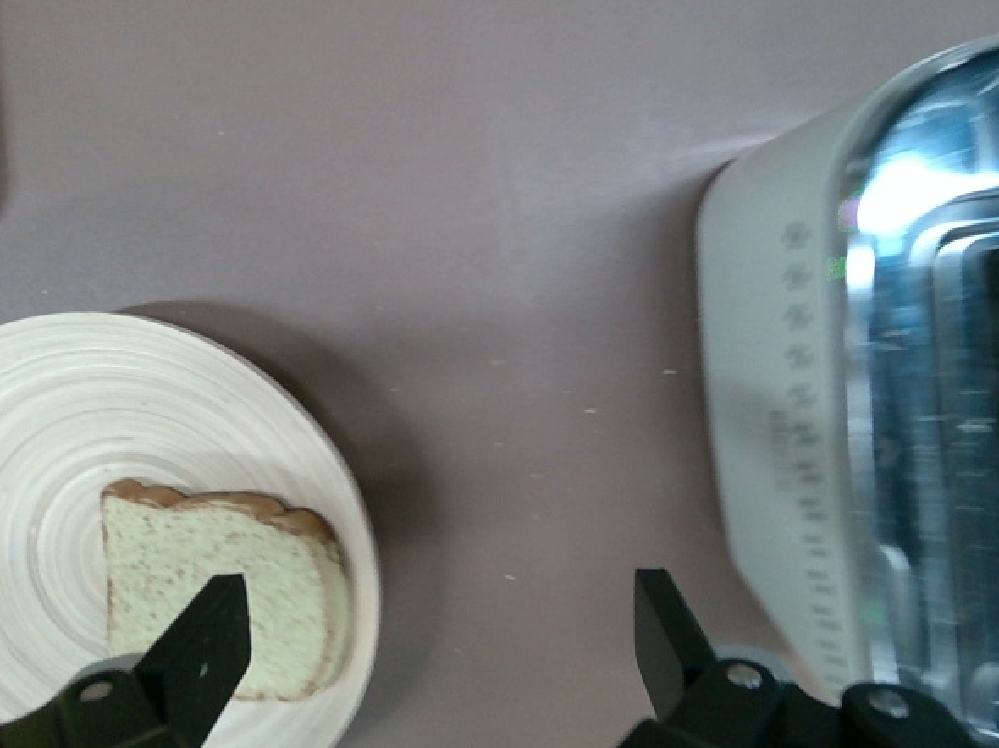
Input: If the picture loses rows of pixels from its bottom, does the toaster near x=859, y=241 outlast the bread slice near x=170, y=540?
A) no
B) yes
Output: B
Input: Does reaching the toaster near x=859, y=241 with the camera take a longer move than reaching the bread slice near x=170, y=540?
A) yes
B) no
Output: B
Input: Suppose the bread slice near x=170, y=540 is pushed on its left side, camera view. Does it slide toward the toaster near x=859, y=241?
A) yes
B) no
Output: A
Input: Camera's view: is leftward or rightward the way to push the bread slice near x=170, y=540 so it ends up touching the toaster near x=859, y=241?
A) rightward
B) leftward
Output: A
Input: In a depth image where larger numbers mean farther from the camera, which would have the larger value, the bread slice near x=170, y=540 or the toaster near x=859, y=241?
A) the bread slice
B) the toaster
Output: A
